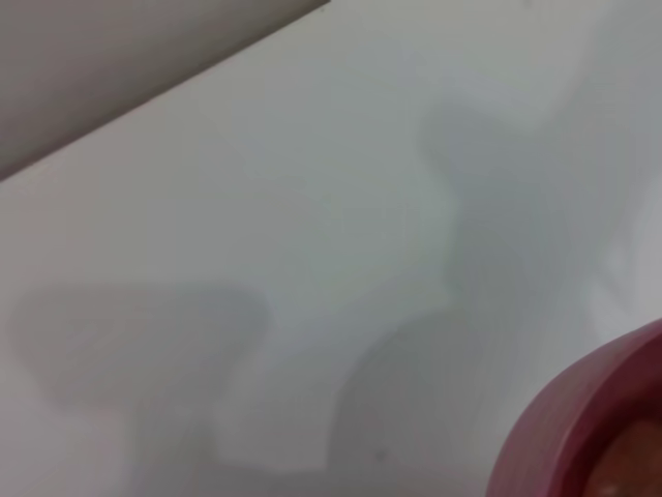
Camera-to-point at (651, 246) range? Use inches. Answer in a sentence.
It's 12.7 inches away.

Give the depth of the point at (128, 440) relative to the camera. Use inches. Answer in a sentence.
The camera is 9.6 inches from the point at (128, 440).

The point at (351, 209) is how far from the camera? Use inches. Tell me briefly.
Roughly 12.0 inches.

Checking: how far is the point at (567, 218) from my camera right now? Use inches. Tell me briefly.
Close to 12.7 inches.

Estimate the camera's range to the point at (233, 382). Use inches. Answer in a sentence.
Its depth is about 10.2 inches.

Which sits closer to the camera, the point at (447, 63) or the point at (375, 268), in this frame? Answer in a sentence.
The point at (375, 268) is closest.

